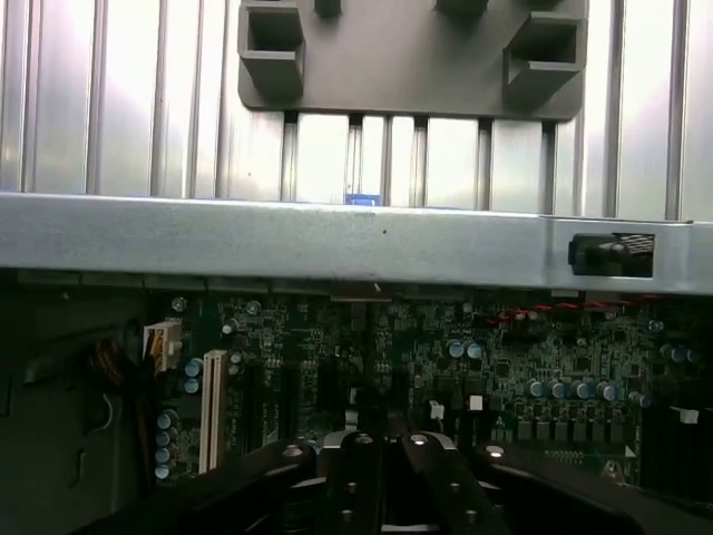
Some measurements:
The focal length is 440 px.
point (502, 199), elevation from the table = 0 millimeters
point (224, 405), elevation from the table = 26 millimeters
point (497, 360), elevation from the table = 22 millimeters
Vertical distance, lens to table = 268 millimeters
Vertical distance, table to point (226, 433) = 23 millimeters
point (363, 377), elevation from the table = 23 millimeters
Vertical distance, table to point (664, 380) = 23 millimeters
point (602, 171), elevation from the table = 0 millimeters
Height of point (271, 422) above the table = 23 millimeters
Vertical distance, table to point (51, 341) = 101 millimeters
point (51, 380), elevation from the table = 99 millimeters
